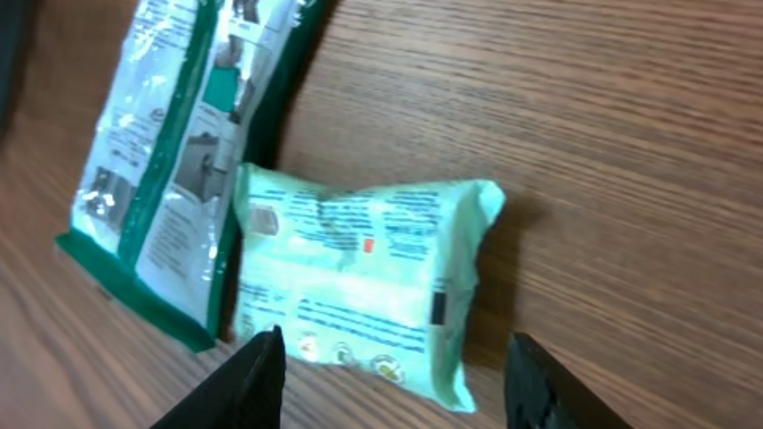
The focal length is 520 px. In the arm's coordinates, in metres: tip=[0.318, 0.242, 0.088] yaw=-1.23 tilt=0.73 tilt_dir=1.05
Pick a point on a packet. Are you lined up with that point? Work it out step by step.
Packet: at (358, 257)
Spot straight below the gripper: (538, 294)
Gap right in the image ≈ -0.054 m
Gap up in the image ≈ 0.013 m
Image right, in the arm's axes = (cos(yaw), sin(yaw)) = (cos(-1.23), sin(-1.23)) = (0.334, -0.942)
Image up, in the arm's axes = (-sin(yaw), cos(yaw)) = (0.942, 0.334)
Move = gap right × image right + gap up × image up = -0.054 × (0.334, -0.942) + 0.013 × (0.942, 0.334) = (-0.006, 0.055) m
Goal = tip + move = (0.318, 0.242) + (-0.006, 0.055) = (0.312, 0.297) m
Length of the move = √((-0.006)² + 0.055²) = 0.055 m
Lined up (within 0.02 m)? 0.055 ≥ 0.02, so no
